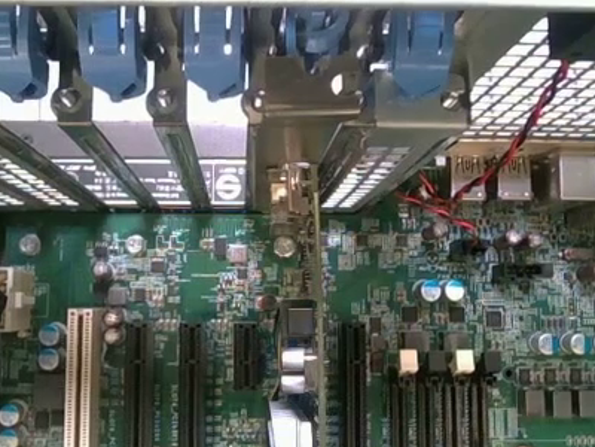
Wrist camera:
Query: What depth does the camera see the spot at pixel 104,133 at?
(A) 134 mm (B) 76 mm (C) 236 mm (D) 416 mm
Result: (A) 134 mm
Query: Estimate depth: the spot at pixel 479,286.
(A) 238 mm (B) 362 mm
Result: (A) 238 mm
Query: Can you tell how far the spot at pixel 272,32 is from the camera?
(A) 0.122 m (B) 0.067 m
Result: (A) 0.122 m
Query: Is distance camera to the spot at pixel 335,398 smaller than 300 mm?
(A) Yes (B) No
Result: (A) Yes
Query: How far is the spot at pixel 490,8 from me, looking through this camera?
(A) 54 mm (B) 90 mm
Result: (B) 90 mm
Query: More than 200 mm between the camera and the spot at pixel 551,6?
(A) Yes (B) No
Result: (B) No
